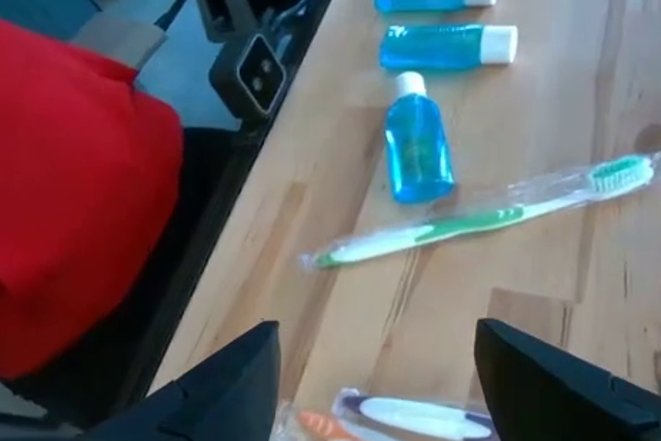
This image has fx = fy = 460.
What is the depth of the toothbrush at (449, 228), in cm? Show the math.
Actual span ≈ 18.3 cm
Endpoints: (321, 267), (652, 167)
Span in the image = √((652 − 321)² + (267 − 167)²) = 346 px
Distance from the camera = focal length × actual span ÷ span in the image = 460 × 18.3 ÷ 346 = 24.3 cm
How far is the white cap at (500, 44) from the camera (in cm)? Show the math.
Actual span ≈ 2.2 cm
Endpoints: (481, 44), (517, 44)
Span in the image = 517 − 481 = 36 px
Distance from the camera = focal length × actual span ÷ span in the image = 460 × 2.2 ÷ 36 = 28.1 cm
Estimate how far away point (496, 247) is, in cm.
25.4
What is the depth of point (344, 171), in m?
0.310
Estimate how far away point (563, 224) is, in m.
0.249
